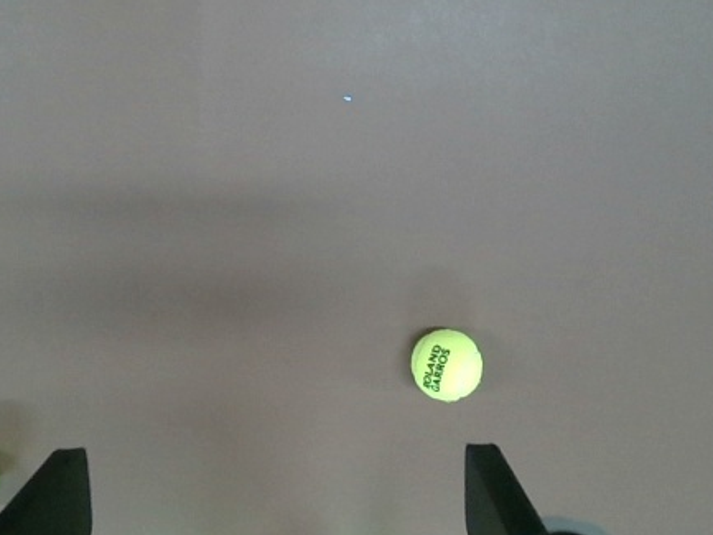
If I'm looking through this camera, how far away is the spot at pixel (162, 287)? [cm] about 64.4 cm
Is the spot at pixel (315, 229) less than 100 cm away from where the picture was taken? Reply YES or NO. YES
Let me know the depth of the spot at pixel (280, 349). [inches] about 26.2 in
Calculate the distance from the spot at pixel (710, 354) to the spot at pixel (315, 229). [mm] about 429 mm
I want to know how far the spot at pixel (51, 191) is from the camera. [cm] about 61.4 cm
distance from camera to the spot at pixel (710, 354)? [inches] about 26.9 in
